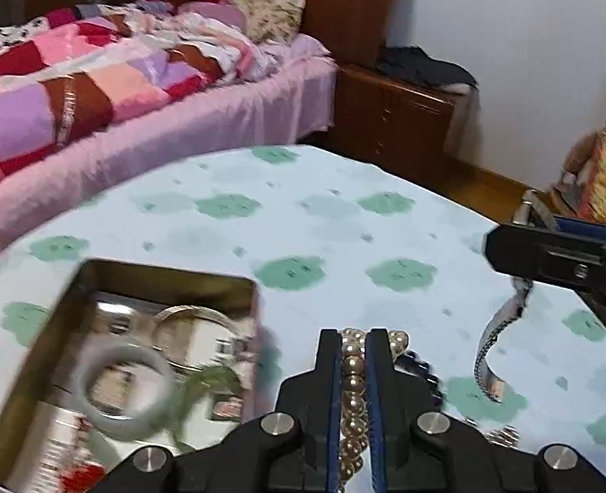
Operator: How far is point (x=555, y=13) to point (x=305, y=81) (cm)? Number only.
Robot: 116
Operator: How much distance separates the camera from point (x=414, y=444) (cm)? Number only.
Robot: 8
Operator: Check if point (x=143, y=192) is closer to camera than point (x=142, y=123).
Robot: Yes
Operator: Which is at a greater distance from the camera, point (x=198, y=28) or point (x=66, y=66)?
Robot: point (x=198, y=28)
Operator: How much distance separates the camera from point (x=555, y=13) (cm)? Number only.
Robot: 136
